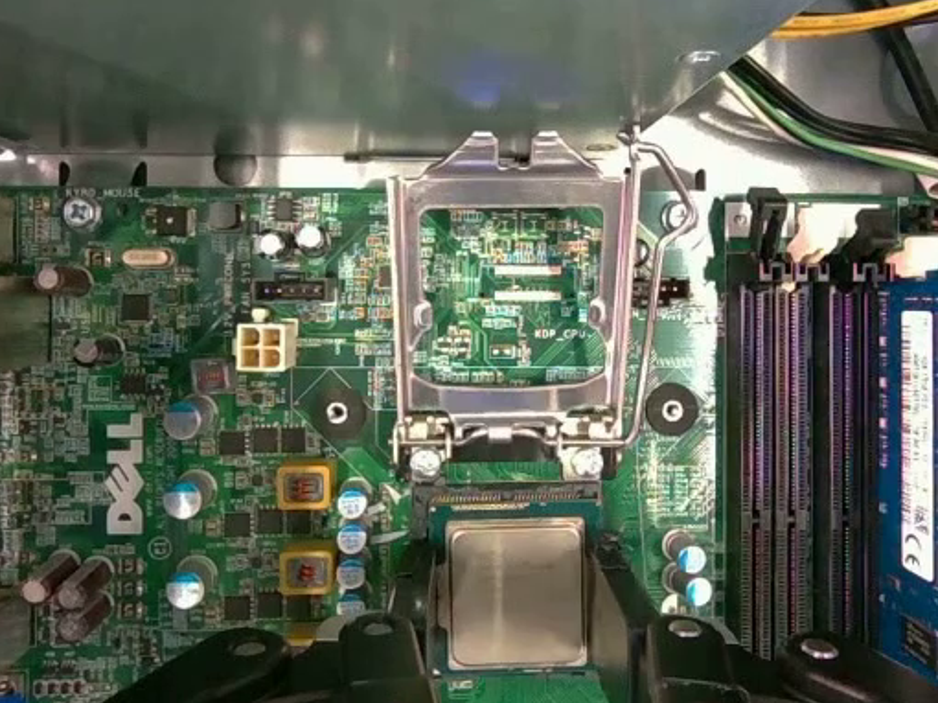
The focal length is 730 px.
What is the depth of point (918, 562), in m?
0.146
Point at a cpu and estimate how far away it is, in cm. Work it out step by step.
Pixel: (517, 591)
Edges: (514, 519), (514, 668)
Apparent span = 668 - 519 = 149 px
Physical span: about 3.3 cm
Distance = focal length * physical span / apparent span = 730 * 3.3 / 149 = 16.2 cm
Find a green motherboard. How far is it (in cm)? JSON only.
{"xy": [122, 387], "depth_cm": 15.9}
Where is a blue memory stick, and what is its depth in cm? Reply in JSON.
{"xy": [922, 444], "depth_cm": 14.6}
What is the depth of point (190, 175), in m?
0.168
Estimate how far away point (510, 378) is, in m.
0.164
